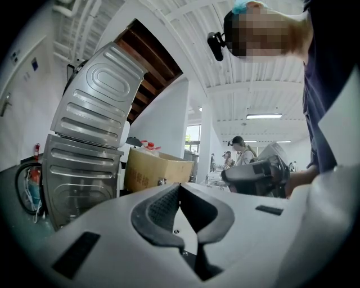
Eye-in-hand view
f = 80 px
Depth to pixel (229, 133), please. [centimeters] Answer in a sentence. In this image, the depth of pixel (229, 133) is roughly 449 centimeters.
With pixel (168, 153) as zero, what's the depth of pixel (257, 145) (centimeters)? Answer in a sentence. Along the optical axis, pixel (257, 145) is offset behind pixel (168, 153) by 250 centimeters.
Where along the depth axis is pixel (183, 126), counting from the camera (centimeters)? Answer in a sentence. The camera's distance to pixel (183, 126) comes out to 129 centimeters.
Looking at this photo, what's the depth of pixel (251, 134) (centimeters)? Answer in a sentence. Pixel (251, 134) appears at a camera distance of 376 centimeters.
